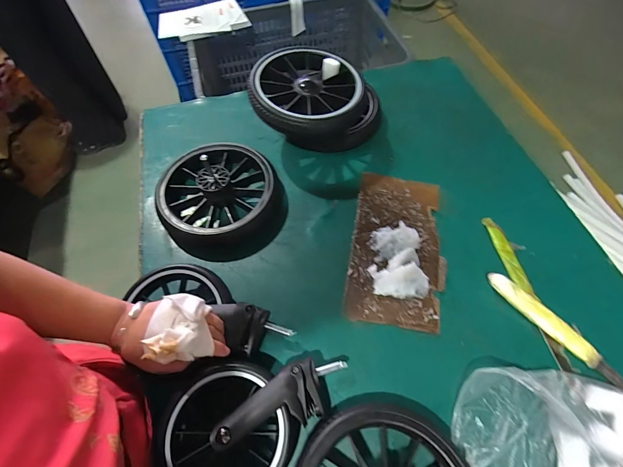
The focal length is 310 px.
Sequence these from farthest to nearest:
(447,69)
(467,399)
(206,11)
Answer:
(206,11)
(447,69)
(467,399)

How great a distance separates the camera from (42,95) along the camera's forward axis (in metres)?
1.366

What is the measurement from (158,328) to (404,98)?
0.682 meters

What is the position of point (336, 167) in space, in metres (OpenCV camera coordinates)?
(0.051, -0.136, 0.646)

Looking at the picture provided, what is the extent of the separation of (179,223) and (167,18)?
76.0 centimetres

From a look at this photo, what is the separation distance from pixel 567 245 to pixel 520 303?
0.723 ft

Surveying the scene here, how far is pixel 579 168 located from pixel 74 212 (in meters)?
2.314

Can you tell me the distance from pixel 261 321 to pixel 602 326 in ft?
1.966

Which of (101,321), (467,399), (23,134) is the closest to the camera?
(101,321)

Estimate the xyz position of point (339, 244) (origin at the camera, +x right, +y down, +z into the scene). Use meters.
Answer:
(0.050, 0.020, 0.564)

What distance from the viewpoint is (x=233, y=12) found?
3.020ft

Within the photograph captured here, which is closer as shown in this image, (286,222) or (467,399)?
(467,399)

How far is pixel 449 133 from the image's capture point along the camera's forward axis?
0.697 m

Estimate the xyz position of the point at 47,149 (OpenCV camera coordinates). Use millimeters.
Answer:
(-1187, -376, 1405)

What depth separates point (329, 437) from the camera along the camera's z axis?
15.50 inches

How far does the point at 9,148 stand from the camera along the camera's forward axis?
1.358m

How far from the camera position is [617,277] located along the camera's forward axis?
561mm

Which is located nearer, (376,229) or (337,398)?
(337,398)

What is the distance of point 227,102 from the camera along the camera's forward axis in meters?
0.749

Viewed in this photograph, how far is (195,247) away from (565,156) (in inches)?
66.57

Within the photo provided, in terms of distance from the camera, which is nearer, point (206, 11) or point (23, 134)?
point (206, 11)

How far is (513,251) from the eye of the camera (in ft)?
1.782

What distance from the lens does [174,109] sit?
73.6 cm
